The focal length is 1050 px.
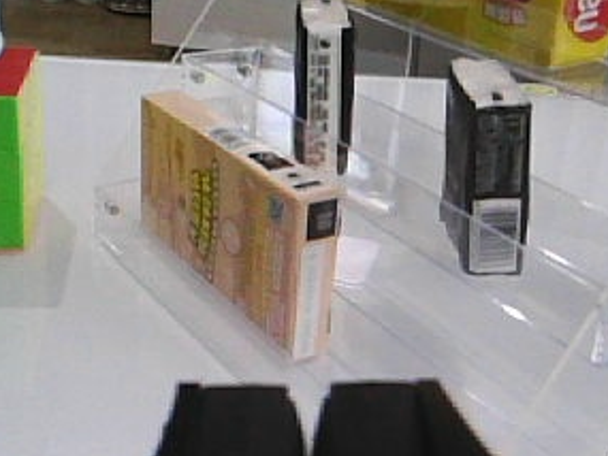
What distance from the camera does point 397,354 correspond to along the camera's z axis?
1.661 feet

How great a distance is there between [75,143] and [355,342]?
0.977ft

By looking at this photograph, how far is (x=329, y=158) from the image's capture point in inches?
19.72

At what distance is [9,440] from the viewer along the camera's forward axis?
0.43m

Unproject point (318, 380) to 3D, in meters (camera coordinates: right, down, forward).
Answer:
(0.007, 0.069, 0.479)

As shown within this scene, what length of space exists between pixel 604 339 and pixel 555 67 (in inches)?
5.27

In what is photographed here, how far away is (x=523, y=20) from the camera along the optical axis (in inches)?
17.66

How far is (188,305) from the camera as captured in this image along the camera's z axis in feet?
1.75

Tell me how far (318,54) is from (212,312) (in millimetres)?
141

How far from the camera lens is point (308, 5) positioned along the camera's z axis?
1.655ft

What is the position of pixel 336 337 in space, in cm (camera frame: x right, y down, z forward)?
(1.6, 5.3, 51.4)

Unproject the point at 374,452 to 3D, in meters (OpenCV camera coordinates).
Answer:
(0.007, 0.022, 0.102)

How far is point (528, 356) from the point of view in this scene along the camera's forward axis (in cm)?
51.4

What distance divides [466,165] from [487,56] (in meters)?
0.09

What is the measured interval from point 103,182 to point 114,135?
81 millimetres

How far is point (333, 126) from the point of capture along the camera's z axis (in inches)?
19.55

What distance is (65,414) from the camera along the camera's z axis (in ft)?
1.47
